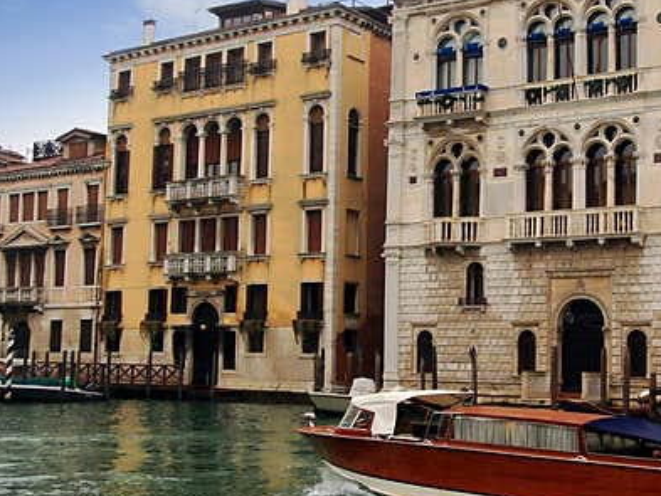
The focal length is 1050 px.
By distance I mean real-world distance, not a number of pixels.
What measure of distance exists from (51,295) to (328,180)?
1344 centimetres

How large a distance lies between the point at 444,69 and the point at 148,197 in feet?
40.7

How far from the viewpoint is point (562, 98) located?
25397 millimetres

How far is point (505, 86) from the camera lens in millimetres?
26347

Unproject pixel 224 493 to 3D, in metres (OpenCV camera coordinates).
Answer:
(-1.30, 3.05, 13.20)

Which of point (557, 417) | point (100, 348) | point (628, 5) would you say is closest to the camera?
point (557, 417)

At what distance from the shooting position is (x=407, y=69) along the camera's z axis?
92.6 ft

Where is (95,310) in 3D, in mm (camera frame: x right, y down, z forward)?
(-7997, 2196, 37840)

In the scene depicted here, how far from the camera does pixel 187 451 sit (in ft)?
59.4

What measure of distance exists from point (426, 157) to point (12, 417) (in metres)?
11.8

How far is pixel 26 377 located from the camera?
1302 inches

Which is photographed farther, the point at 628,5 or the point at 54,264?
the point at 54,264

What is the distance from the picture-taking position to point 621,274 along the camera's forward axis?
24030mm

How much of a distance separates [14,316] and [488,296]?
2110cm

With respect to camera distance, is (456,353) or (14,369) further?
(14,369)

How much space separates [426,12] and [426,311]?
7864 millimetres

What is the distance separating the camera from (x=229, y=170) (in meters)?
33.7

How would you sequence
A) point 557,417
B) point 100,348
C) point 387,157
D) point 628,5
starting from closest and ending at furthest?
point 557,417 → point 628,5 → point 387,157 → point 100,348

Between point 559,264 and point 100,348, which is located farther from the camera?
point 100,348

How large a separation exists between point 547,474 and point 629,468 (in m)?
0.93

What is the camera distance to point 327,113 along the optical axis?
3152cm

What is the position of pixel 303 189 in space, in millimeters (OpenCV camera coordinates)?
(-744, -1719, 31725)

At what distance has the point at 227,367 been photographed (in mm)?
32925
